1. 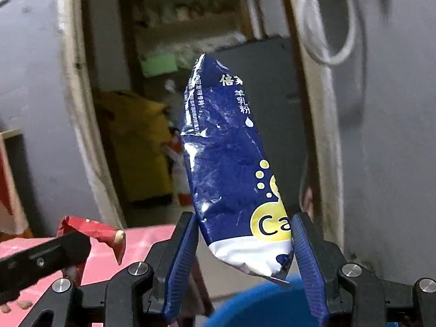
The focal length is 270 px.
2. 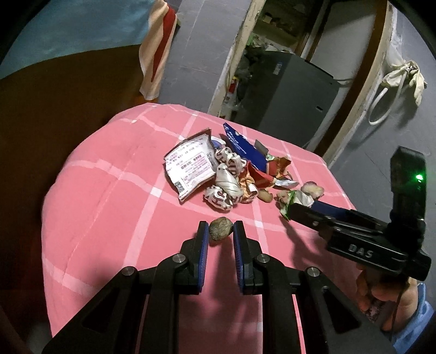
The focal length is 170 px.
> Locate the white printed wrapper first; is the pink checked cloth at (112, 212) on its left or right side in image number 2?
left
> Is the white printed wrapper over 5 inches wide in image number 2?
no
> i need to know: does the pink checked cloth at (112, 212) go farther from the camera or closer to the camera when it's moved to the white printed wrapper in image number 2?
farther
